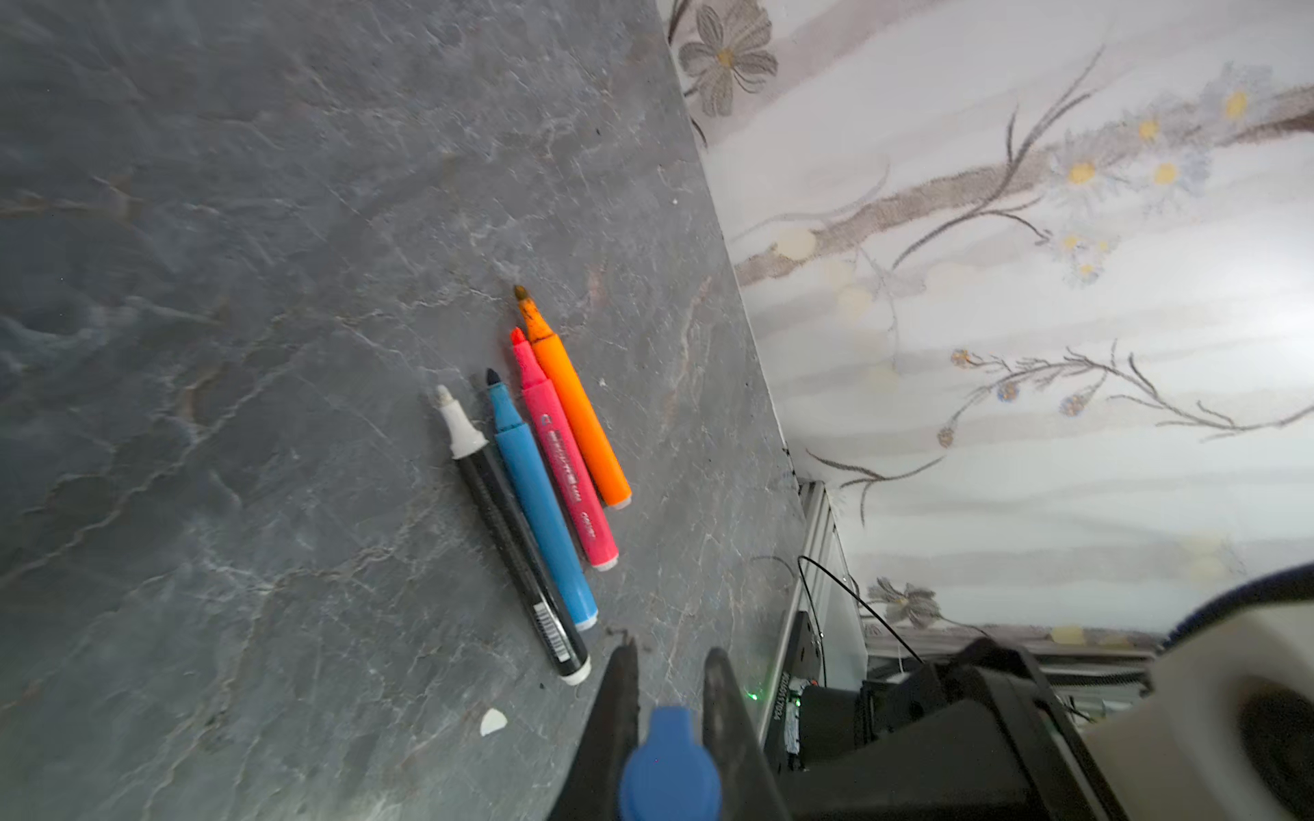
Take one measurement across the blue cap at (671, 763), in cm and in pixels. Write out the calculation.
Actual span ≈ 1.2 cm
Opposite edges: (626, 763), (714, 763)
Span in pixels = 714 - 626 = 88 px
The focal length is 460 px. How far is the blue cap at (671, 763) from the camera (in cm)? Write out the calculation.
Distance = focal length · actual span / span in pixels = 460 · 1.2 / 88 = 6.3 cm
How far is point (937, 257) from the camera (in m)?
0.50
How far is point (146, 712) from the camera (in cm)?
10.9
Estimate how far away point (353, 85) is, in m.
0.17
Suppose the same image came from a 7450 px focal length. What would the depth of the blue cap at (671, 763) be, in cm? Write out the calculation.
Distance = focal length · actual span / span in pixels = 7450 · 1.2 / 88 = 101.6 cm
